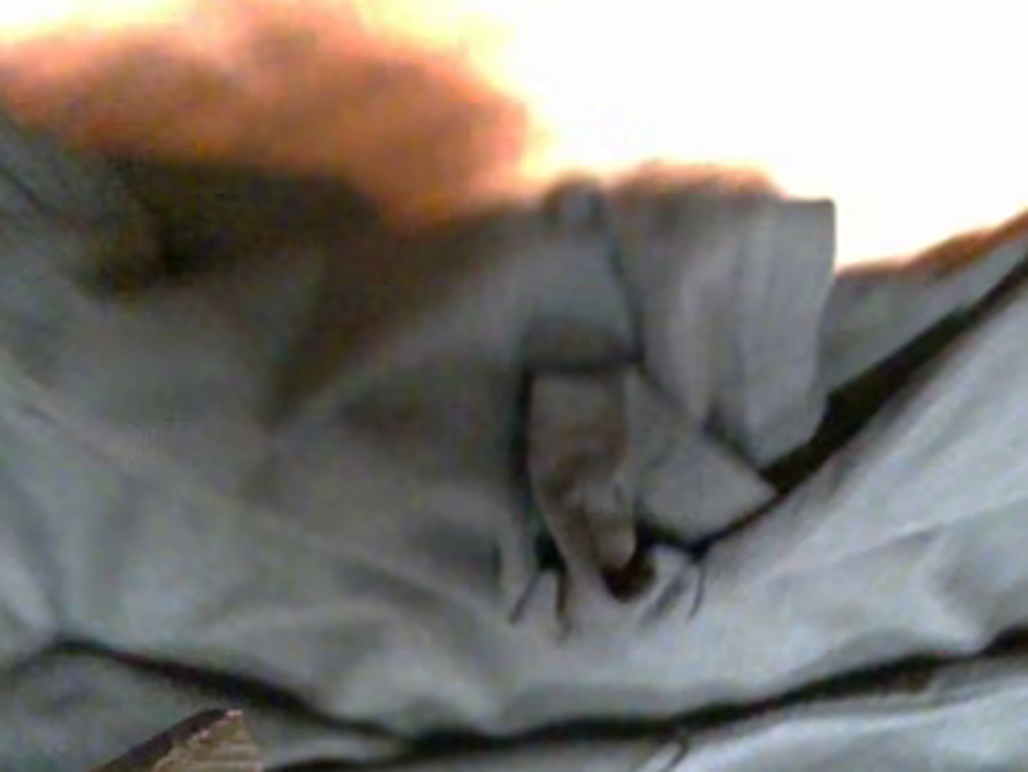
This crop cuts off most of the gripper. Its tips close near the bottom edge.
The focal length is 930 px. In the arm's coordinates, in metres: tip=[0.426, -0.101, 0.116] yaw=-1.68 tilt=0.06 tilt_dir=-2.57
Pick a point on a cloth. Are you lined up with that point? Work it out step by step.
Cloth: pixel (320, 471)
Where the gripper would land: (632, 316)
Error right in the image ≈ -0.073 m
Error up in the image ≈ -0.037 m
Image right, in the arm's axes = (cos(yaw), sin(yaw)) = (cos(-1.68), sin(-1.68)) = (-0.109, -0.994)
Image up, in the arm's axes = (-sin(yaw), cos(yaw)) = (0.994, -0.109)
Move = error right * image right + error up * image up = -0.073 * (-0.109, -0.994) + (-0.037) * (0.994, -0.109) = (-0.029, 0.077) m
Target = tip + move = (0.426, -0.101) + (-0.029, 0.077) = (0.397, -0.024) m
Distance to move = sqrt((-0.029)^2 + 0.077^2) = 0.082 m
Lined up (within 0.02 m)? 0.082 >= 0.02, so no
